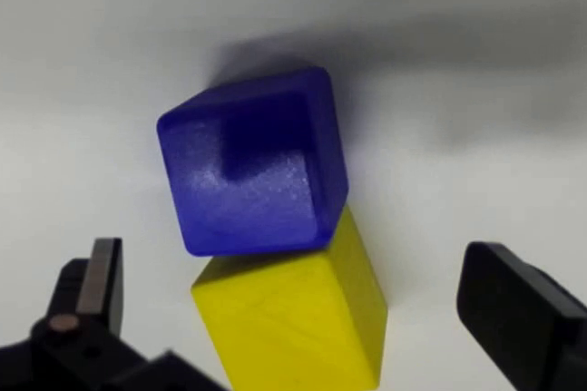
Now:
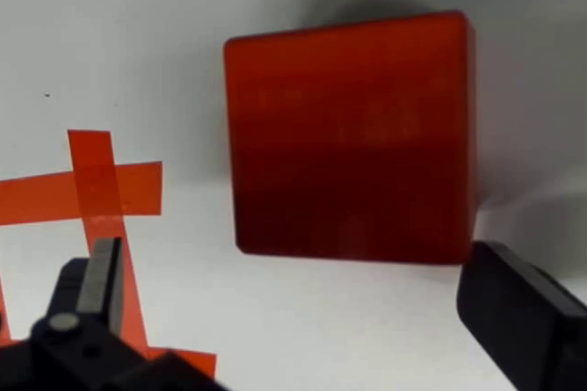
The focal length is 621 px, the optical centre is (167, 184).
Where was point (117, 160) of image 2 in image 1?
out of view
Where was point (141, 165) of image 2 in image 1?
out of view
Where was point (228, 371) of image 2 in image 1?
out of view
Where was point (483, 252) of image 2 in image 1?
on the gripper
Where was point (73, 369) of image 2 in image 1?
on the gripper
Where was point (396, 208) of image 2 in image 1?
out of view
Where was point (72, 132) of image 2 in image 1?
out of view
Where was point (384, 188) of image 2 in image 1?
out of view
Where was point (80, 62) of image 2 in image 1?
out of view
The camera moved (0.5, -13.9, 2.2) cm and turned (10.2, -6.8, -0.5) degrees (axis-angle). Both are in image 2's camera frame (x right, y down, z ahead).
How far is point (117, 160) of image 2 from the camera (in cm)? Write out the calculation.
Same point in image 1: out of view, so can't triangulate
Estimated depth: about 21.7 cm
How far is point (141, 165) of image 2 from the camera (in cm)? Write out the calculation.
Same point in image 1: out of view, so can't triangulate
Estimated depth: about 21.3 cm
